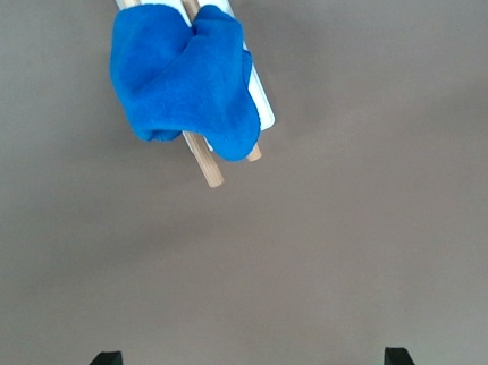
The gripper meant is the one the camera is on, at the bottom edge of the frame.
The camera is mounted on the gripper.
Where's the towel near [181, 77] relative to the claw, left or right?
left
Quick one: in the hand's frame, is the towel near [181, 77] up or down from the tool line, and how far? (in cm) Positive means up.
12.7
